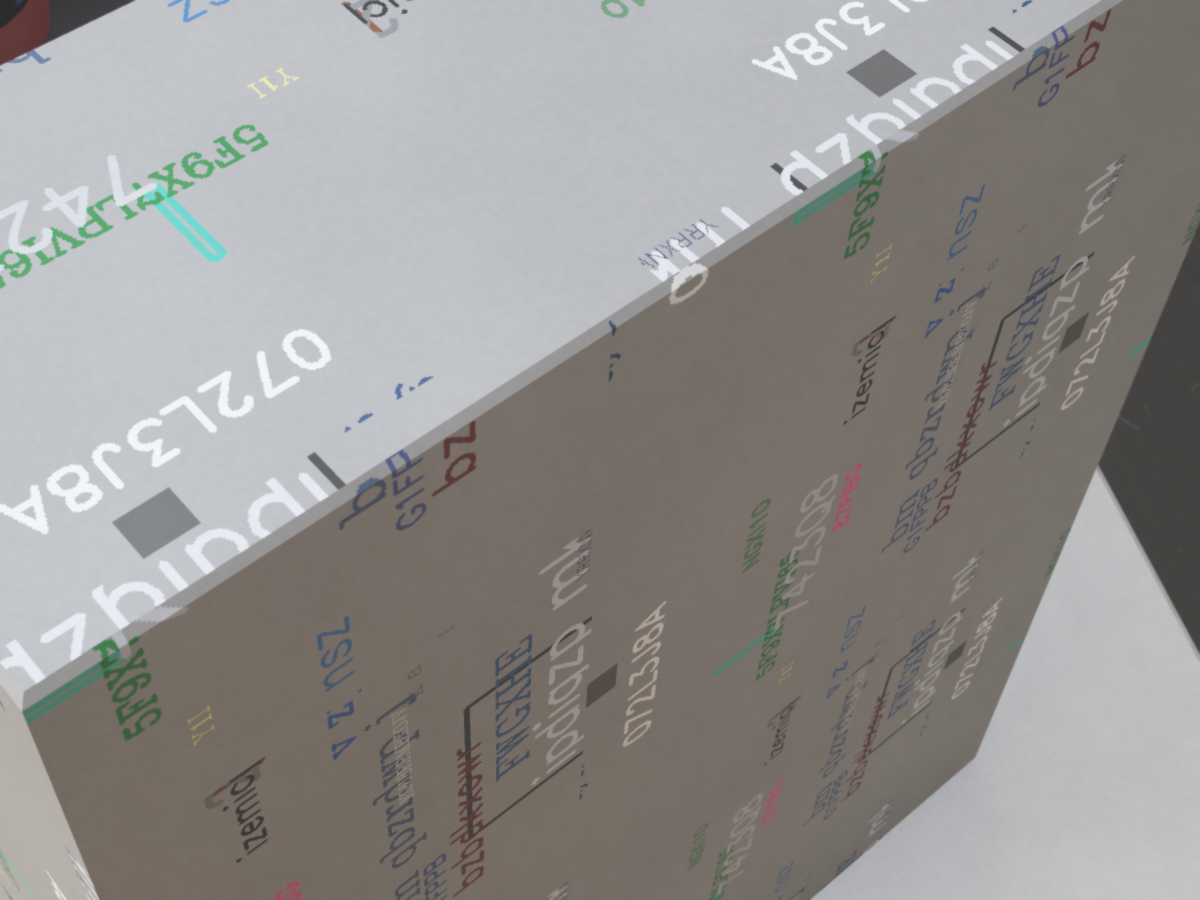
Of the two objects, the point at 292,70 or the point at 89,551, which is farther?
the point at 292,70

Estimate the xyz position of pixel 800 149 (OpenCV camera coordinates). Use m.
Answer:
(0.018, -0.026, 0.168)

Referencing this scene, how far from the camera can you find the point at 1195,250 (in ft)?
2.48

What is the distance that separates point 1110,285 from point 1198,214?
0.02 meters

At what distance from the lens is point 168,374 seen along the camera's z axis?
15.1 centimetres

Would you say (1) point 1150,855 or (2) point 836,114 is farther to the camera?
(1) point 1150,855

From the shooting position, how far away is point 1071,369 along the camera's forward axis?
247 millimetres

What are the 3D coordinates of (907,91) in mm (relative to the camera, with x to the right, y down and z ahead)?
(28, -32, 173)

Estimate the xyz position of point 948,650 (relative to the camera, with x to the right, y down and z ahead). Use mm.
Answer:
(54, 31, 296)

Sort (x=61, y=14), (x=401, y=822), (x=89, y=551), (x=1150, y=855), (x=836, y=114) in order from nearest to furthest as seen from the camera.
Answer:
1. (x=89, y=551)
2. (x=836, y=114)
3. (x=401, y=822)
4. (x=1150, y=855)
5. (x=61, y=14)

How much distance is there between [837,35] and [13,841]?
11.3cm

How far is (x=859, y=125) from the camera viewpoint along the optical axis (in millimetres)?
171

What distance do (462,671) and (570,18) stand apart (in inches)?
2.42

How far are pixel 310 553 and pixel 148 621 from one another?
14 millimetres

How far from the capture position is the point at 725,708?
23.9cm

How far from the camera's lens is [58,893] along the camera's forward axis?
184 millimetres

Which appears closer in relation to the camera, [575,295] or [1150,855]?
[575,295]

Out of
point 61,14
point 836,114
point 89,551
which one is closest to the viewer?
point 89,551

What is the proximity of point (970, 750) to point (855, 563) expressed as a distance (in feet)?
0.42

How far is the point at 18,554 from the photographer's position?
0.14m

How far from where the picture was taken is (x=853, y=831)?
330mm

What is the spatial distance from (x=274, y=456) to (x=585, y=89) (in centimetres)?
4.8

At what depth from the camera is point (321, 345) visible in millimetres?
153
